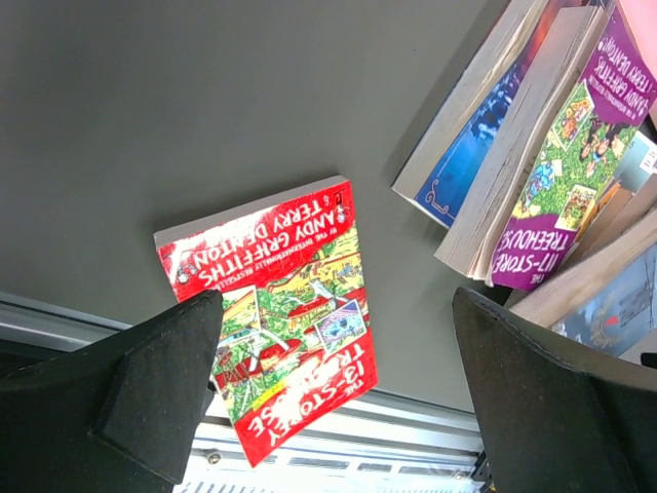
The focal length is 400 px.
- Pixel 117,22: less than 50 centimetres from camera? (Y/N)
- Y.
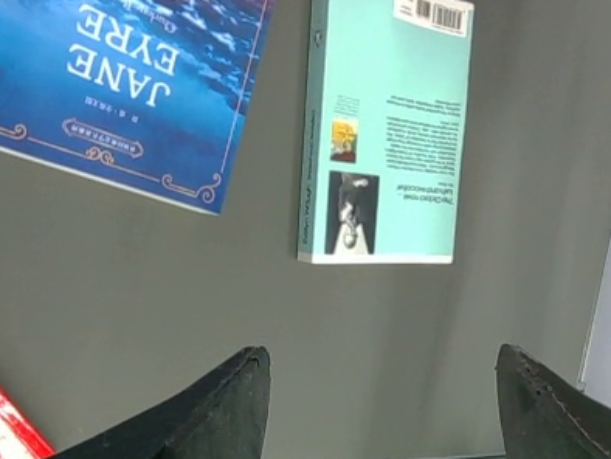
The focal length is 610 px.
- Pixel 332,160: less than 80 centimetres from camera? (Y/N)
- Y.
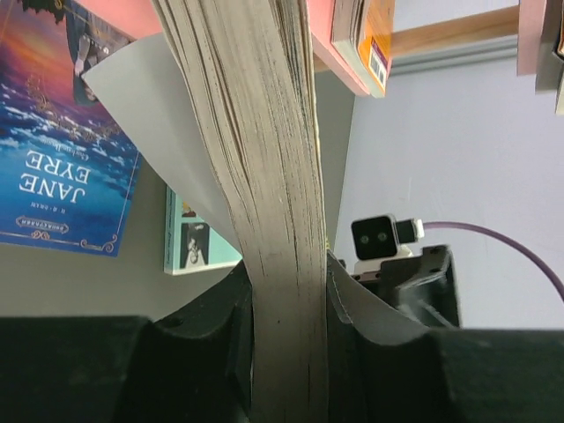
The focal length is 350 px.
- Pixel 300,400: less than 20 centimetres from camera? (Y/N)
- Y.
